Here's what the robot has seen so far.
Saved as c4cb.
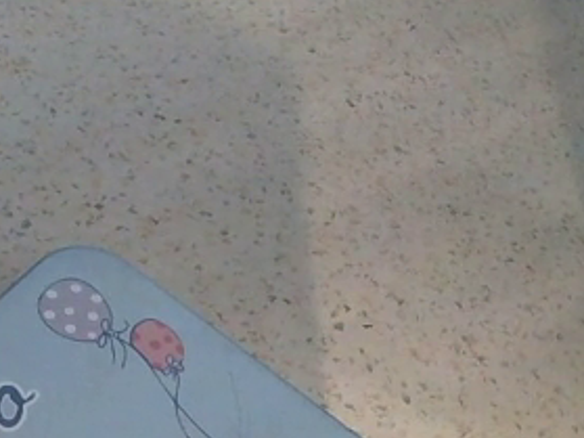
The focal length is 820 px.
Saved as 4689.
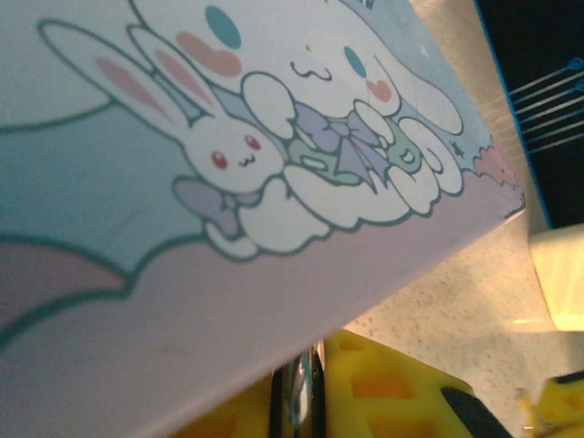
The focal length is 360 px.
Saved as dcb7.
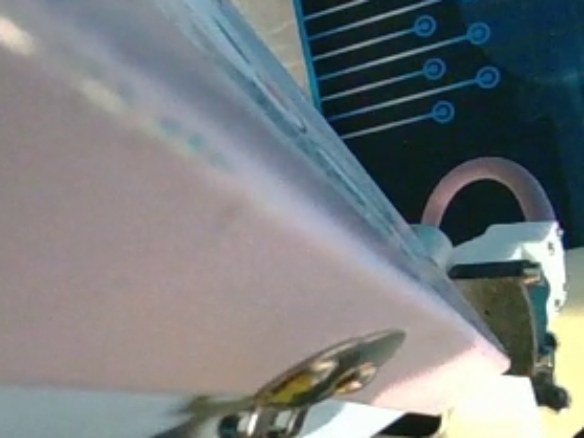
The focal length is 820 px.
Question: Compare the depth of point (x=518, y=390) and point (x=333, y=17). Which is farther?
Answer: Point (x=333, y=17)

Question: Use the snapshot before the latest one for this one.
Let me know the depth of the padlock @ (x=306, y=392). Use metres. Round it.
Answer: About 0.06 m

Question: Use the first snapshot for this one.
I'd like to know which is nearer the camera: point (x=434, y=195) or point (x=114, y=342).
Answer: Point (x=114, y=342)

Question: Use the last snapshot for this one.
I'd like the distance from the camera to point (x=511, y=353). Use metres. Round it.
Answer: About 0.18 m

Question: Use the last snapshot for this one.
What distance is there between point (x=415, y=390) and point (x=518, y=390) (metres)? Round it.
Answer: About 0.07 m

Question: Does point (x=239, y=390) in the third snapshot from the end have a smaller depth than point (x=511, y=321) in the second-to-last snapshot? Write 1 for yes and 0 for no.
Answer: 1

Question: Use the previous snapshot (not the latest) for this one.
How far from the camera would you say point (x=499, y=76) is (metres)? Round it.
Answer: About 0.62 m

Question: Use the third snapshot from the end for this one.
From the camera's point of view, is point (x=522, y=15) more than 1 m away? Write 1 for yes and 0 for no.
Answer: 0

